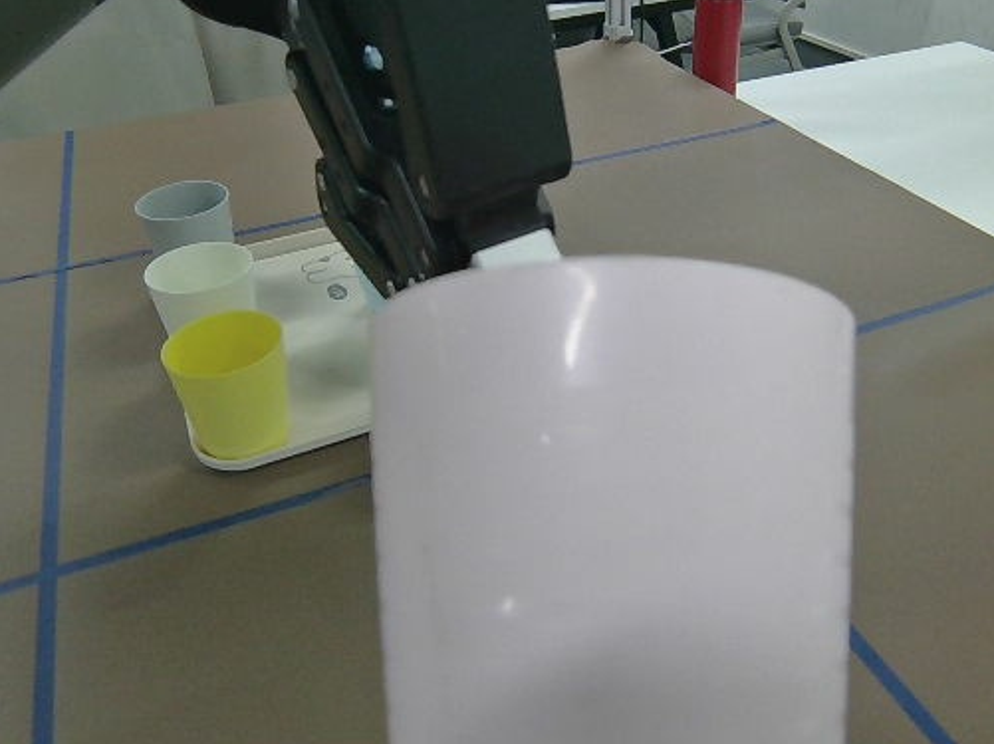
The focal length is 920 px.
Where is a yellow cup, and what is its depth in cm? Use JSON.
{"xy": [227, 360], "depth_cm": 62.6}
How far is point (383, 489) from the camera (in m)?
0.16
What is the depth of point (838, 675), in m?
0.16
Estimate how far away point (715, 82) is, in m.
1.30
